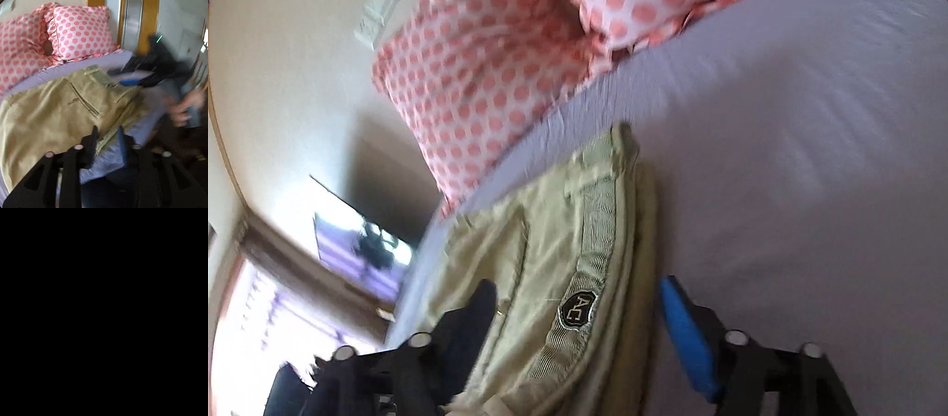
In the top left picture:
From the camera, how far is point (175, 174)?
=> ~4.0cm
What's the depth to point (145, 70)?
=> ~15.3cm
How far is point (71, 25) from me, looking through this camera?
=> ~35.6cm
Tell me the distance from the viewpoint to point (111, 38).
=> ~49.2cm
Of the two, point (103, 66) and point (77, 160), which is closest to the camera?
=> Point (77, 160)
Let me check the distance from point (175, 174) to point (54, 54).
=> ~61.4cm
